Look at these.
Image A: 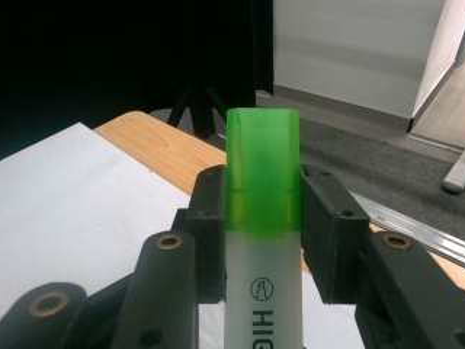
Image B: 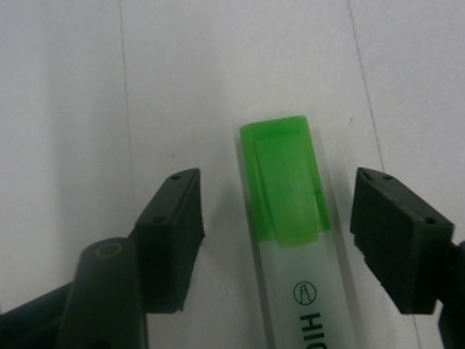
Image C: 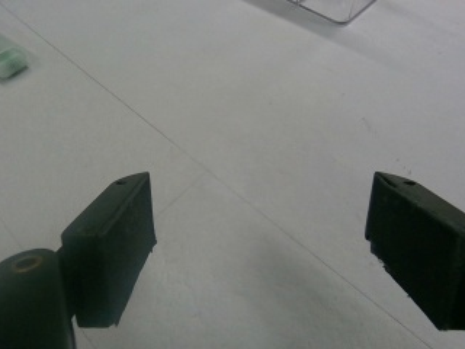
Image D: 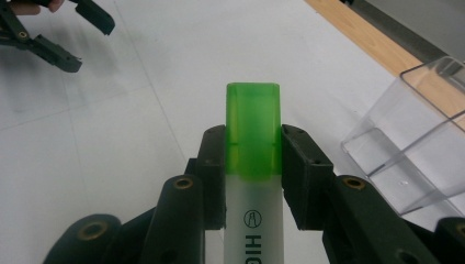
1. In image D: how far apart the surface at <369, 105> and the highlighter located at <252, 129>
The highlighter located at <252, 129> lies at a distance from the surface at <369, 105> of about 0.26 m.
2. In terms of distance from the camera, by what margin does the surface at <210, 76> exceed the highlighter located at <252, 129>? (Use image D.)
Behind the highlighter located at <252, 129>, at a greater camera distance, sits the surface at <210, 76>, by 0.21 m.
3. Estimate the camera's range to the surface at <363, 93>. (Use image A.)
Measured from the camera, the surface at <363, 93> is 1.54 m away.
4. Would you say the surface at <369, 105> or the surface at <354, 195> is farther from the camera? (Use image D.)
Comparing the surface at <369, 105> with the surface at <354, 195>, the object at greater depth is the surface at <369, 105>.
